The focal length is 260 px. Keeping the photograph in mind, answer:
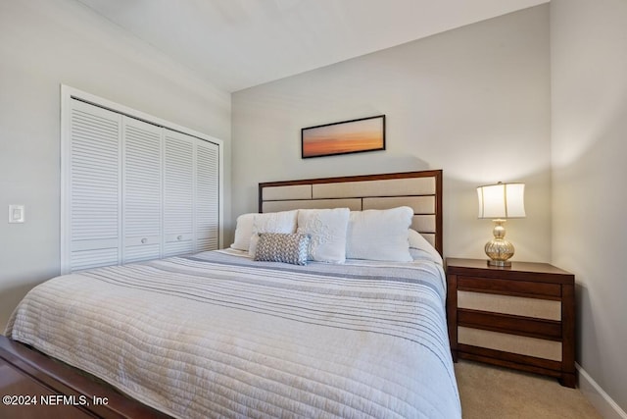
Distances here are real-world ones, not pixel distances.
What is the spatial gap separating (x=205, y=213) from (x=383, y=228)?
208 centimetres

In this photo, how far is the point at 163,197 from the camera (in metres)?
2.57

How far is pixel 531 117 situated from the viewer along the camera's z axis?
2.05m

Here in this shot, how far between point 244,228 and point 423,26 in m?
2.39

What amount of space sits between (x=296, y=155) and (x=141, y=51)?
171 centimetres

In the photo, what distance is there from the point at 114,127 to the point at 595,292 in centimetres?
351

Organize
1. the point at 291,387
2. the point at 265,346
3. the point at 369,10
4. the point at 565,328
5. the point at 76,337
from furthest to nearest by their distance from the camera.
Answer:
the point at 369,10 > the point at 565,328 > the point at 76,337 > the point at 265,346 > the point at 291,387

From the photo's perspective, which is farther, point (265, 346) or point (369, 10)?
point (369, 10)

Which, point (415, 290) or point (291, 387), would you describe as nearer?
point (291, 387)

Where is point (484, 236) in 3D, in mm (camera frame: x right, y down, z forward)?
(1413, 227, 2172)

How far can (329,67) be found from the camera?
2.79 metres

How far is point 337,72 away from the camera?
2756 mm

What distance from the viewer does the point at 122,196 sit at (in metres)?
2.23

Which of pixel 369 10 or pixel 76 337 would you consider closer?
pixel 76 337

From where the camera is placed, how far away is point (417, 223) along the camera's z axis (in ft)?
7.60

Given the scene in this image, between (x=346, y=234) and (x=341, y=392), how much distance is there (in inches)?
59.3

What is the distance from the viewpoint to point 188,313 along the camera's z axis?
0.94 metres

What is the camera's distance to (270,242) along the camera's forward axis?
6.47ft

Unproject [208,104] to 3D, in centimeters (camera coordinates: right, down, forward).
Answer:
(-124, -124, 310)

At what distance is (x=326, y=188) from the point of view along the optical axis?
8.87ft

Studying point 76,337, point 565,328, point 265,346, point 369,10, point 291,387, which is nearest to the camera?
point 291,387

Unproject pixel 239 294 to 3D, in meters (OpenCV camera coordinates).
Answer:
(-0.32, 0.37, 1.15)

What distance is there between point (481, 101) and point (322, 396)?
251 cm
